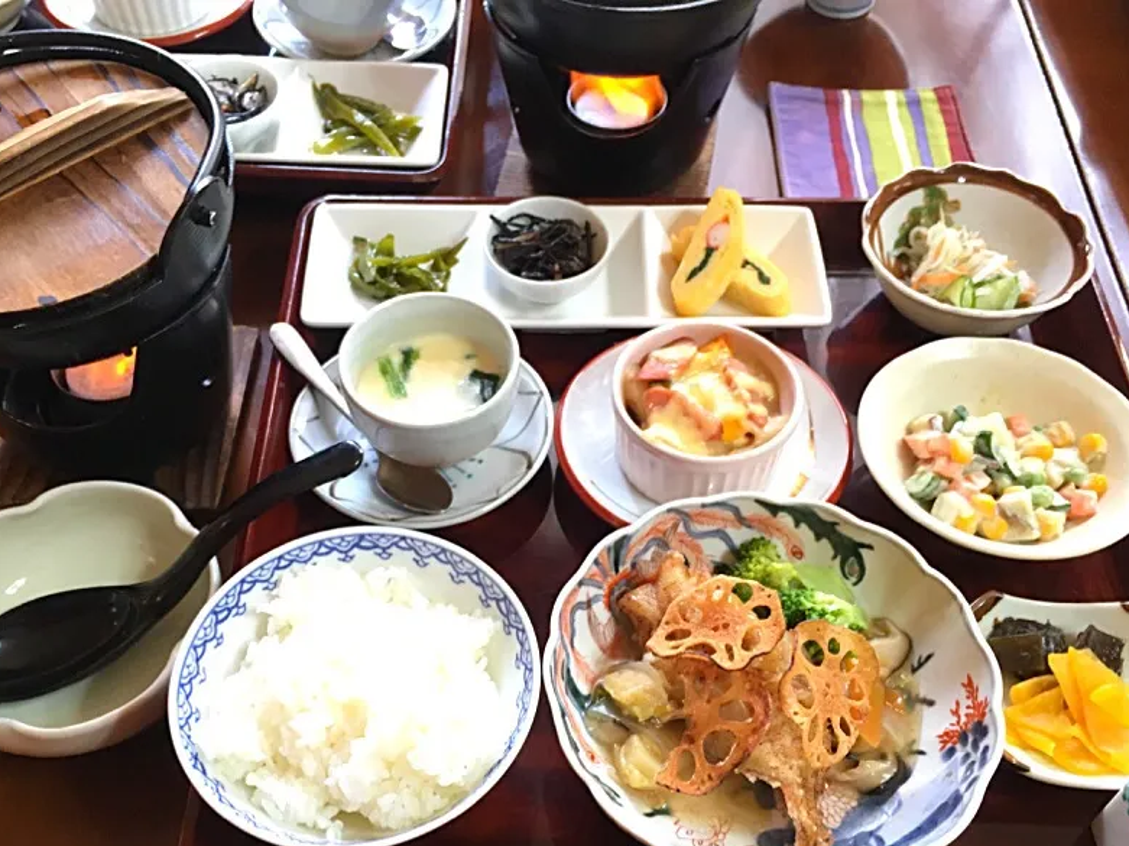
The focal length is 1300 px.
From this vantage point, how far off is the rectangular white plate at column 599, row 302? Reply in plain English. -> About 60.9cm from the camera.
I need the length of the rectangular white plate at column 599, row 302. Reply in plain English. -> 24.3cm or so.
